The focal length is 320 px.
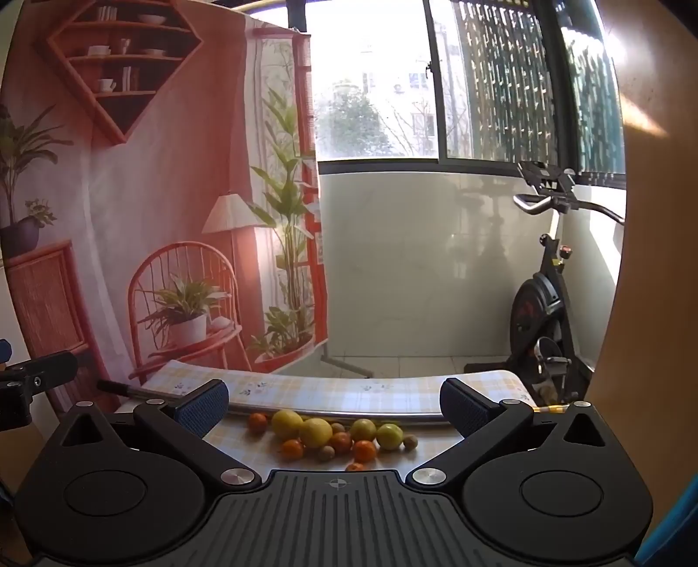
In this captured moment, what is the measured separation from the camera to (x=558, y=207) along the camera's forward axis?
3.126ft

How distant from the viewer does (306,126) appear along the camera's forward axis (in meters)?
1.23

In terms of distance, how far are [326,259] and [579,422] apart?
61.64 inches

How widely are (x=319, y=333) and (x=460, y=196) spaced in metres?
0.95

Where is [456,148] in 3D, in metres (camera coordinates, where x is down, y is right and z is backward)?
(-0.821, 0.631, -1.475)

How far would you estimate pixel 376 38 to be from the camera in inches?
50.50

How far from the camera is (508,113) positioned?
4.541 feet

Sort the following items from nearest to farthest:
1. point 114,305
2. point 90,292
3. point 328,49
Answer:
point 90,292, point 114,305, point 328,49

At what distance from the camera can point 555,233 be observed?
1.03 metres

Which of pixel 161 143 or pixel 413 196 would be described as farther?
pixel 413 196

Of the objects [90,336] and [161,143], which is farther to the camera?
[161,143]

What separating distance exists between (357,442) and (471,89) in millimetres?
1804

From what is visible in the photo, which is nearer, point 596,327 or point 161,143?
point 161,143

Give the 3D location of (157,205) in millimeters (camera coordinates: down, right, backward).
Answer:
(-296, -520, -821)

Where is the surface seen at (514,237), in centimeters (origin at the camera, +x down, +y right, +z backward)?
(-34.6, 90.5, -144.6)

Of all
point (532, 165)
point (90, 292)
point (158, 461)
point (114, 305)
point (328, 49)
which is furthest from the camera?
point (328, 49)

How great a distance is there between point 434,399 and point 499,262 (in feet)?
3.75

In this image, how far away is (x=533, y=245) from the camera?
4.715 feet

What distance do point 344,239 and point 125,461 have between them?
1.56 m

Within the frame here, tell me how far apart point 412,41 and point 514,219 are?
109.1cm

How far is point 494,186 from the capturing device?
4.530ft

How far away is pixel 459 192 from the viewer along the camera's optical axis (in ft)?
4.66

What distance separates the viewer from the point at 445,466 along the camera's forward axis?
0.06 meters
